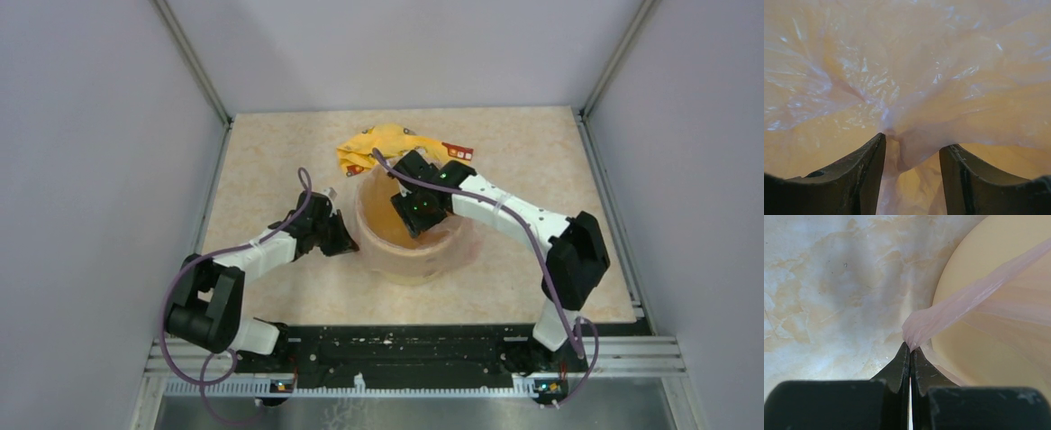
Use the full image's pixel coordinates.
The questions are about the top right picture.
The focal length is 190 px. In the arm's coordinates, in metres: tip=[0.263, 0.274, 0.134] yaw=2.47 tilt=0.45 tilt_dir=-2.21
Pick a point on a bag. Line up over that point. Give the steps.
Bag: at (915, 89)
Spot straight below the gripper: (912, 134)
Gap right in the picture ~ 0.003 m
Gap up in the picture ~ 0.032 m
Picture right, in the arm's axes = (cos(yaw), sin(yaw)) = (cos(2.47), sin(2.47)) = (-0.783, 0.622)
Picture up, in the arm's axes = (-sin(yaw), cos(yaw)) = (-0.622, -0.783)
Move = gap right * picture right + gap up * picture up = 0.003 * (-0.783, 0.622) + 0.032 * (-0.622, -0.783) = (-0.022, -0.023) m
New position = tip + move = (0.263, 0.274) + (-0.022, -0.023) = (0.241, 0.251) m
Length of the move = sqrt((-0.022)**2 + (-0.023)**2) = 0.032 m
Lined up already (within 0.02 m)? 0.032 >= 0.02, so no
